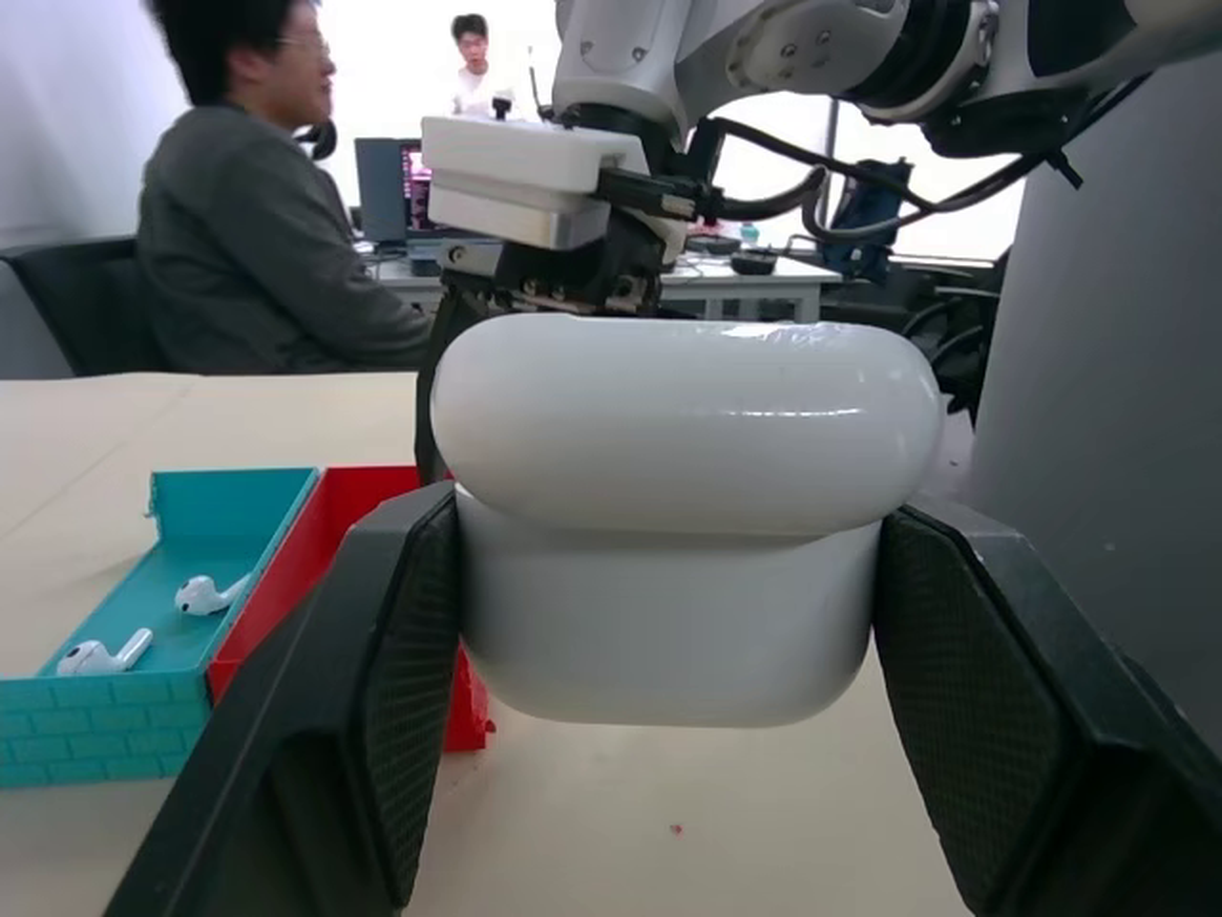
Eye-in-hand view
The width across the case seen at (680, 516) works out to 5 centimeters.
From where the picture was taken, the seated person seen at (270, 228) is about 94 centimeters away.
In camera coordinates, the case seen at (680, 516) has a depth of 8 centimeters.
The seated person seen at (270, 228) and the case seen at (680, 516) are 101 centimeters apart.
